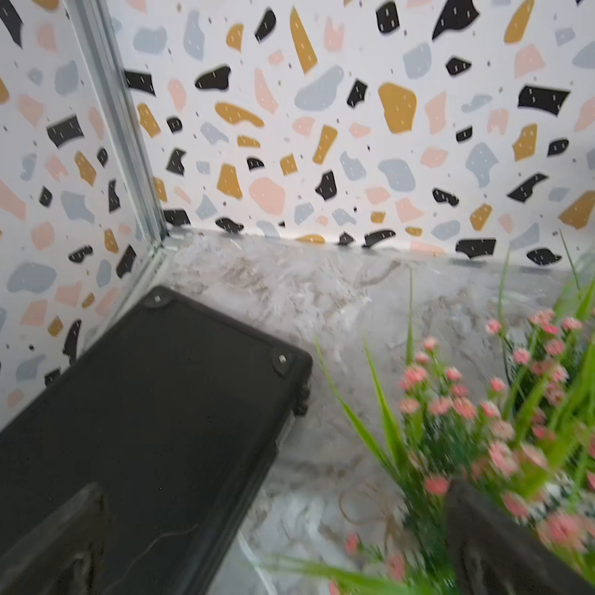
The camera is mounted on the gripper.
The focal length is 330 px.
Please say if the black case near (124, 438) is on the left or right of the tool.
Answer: left
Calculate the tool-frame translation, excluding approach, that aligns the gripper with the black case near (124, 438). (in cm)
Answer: 12.4 cm to the left, then 12.4 cm down
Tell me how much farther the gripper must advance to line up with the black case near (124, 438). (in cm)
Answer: about 13.6 cm
